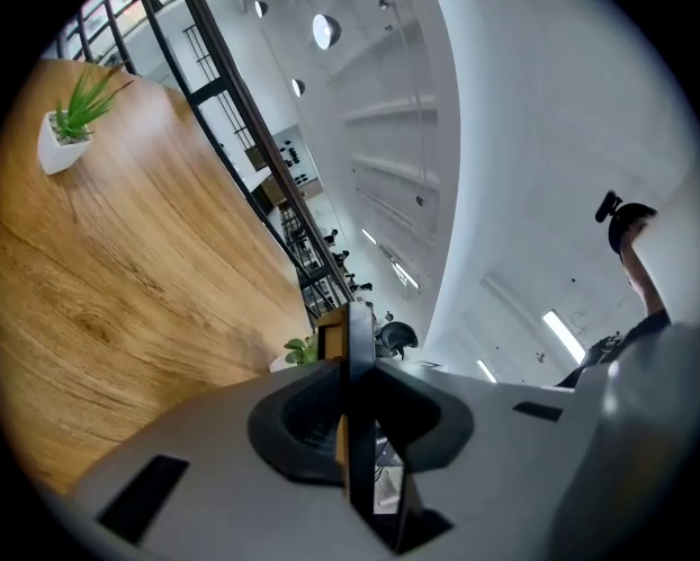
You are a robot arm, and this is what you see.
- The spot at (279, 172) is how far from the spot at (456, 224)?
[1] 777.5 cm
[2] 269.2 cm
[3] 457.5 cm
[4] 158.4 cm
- 4
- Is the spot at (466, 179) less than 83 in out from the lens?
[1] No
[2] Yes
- 2
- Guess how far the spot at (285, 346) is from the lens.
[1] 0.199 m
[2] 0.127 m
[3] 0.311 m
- 3
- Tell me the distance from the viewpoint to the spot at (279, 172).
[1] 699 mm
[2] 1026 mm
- 1
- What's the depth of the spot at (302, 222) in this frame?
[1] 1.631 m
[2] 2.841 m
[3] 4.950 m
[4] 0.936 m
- 4
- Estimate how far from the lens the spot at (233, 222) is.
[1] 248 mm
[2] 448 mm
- 2
